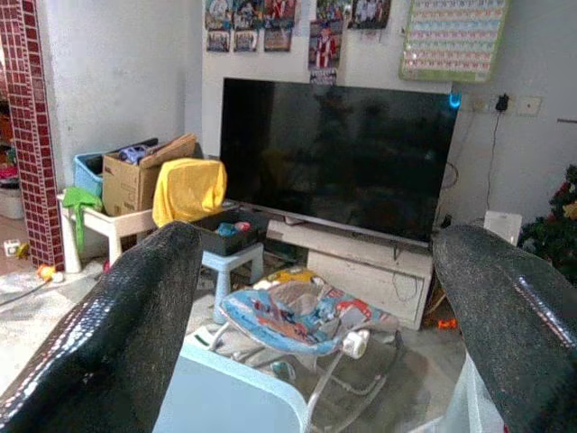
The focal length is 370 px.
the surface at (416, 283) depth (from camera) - 145.6 cm
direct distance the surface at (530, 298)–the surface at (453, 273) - 2.7 cm
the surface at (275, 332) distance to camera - 95.5 cm
